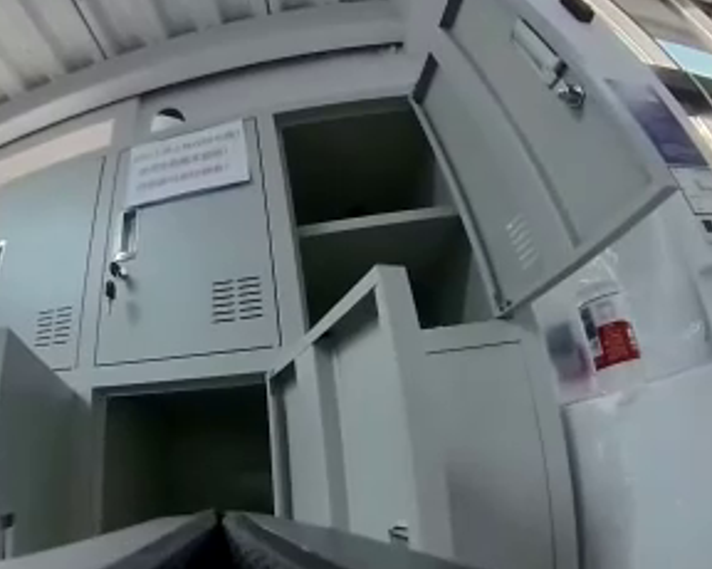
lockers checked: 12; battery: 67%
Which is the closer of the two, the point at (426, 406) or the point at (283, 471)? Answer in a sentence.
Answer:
In the comparison between the point at (426, 406) and the point at (283, 471), the closer to the camera is the point at (426, 406).
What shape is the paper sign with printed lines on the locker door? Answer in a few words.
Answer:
A rectangle
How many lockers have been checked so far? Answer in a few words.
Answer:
12 lockers
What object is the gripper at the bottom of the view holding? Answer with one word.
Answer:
Nothing
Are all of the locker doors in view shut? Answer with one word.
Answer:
No
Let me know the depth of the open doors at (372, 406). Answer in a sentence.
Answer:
The estimated depth of the open doors at (372, 406) from the camera is 25.2 centimetres.
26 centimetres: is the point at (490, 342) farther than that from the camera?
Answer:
Yes.
